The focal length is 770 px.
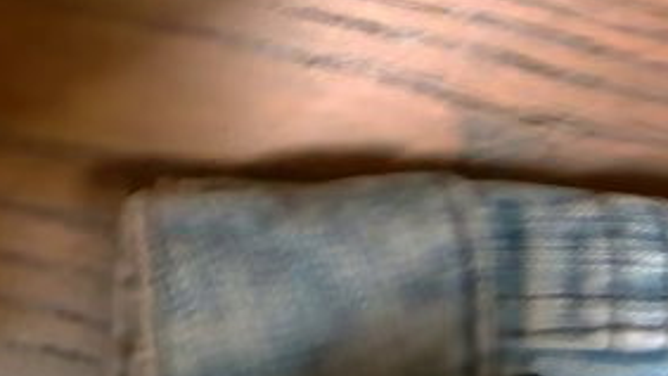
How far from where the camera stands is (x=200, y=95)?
0.328ft

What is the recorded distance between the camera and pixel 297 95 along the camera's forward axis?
10.3 cm

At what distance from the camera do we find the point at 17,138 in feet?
0.318

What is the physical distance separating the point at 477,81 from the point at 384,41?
0.014m

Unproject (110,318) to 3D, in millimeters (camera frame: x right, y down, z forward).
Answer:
(-32, 18, 107)

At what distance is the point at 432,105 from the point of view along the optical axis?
0.350 feet

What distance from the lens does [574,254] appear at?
0.109 metres

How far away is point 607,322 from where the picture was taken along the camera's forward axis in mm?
111

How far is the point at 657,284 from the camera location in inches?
4.41

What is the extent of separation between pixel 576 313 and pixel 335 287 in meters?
0.034

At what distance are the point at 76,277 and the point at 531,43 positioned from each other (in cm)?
7.0

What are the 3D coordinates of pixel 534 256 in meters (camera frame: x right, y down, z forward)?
(0.026, 0.009, 0.107)

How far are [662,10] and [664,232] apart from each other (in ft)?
0.099

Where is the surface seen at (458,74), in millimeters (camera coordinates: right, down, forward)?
(16, -15, 106)

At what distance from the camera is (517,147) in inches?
4.36

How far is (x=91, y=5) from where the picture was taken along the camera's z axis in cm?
9.4

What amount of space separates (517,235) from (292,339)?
3.3cm

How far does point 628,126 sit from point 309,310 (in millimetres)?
52
